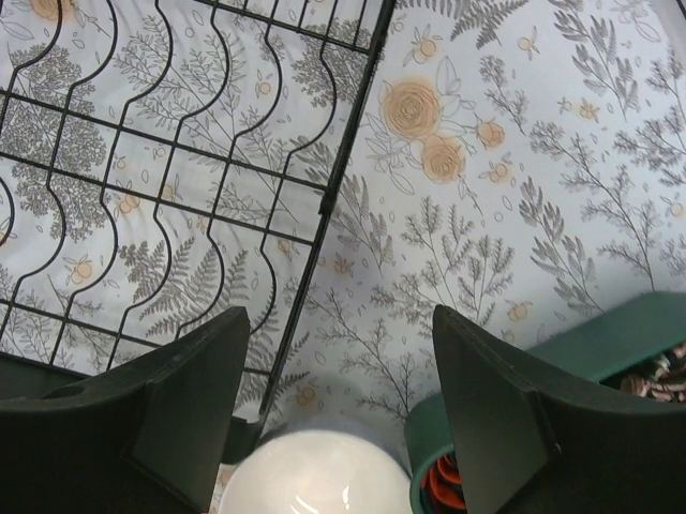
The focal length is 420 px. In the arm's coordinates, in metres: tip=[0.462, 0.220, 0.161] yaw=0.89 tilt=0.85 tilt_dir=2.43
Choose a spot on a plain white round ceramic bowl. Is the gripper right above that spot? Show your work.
Plain white round ceramic bowl: pixel (308, 471)
Where the gripper would land: (334, 283)
Error right in the image: about -0.018 m
Error up in the image: about -0.137 m
Image right, in the arm's axes = (cos(yaw), sin(yaw)) = (cos(0.89), sin(0.89)) = (0.629, 0.777)
Image up, in the arm's axes = (-sin(yaw), cos(yaw)) = (-0.777, 0.629)
Move = error right * image right + error up * image up = -0.018 * (0.629, 0.777) + (-0.137) * (-0.777, 0.629) = (0.095, -0.100) m
Target = tip + move = (0.462, 0.220) + (0.095, -0.100) = (0.557, 0.120) m
Distance to move = sqrt(0.095^2 + (-0.100)^2) = 0.138 m
Lined up (within 0.02 m)? 0.138 >= 0.02, so no
